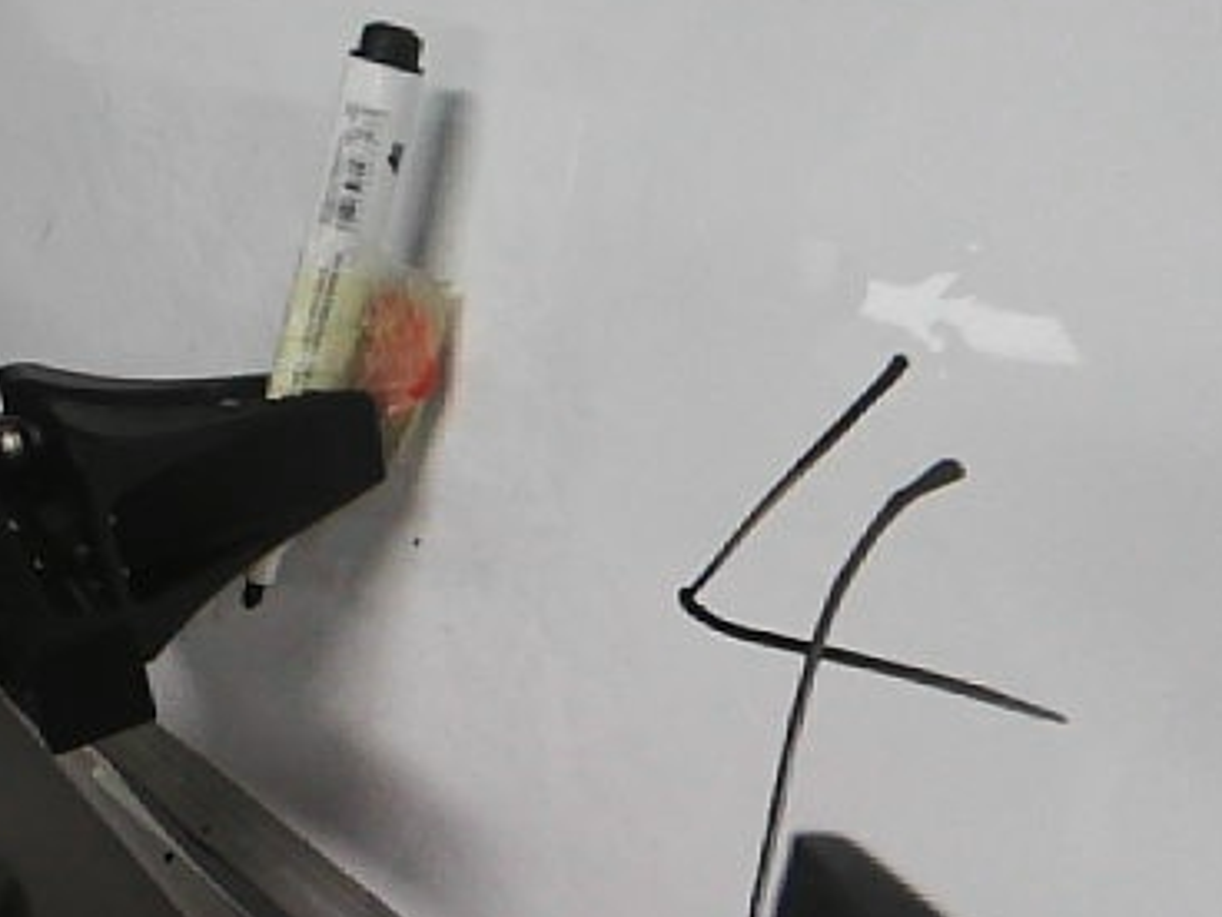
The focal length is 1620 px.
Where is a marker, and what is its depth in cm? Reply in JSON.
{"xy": [380, 84], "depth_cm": 32.3}
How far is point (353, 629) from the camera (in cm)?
39.1
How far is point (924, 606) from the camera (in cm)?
26.6
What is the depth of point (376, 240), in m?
0.338
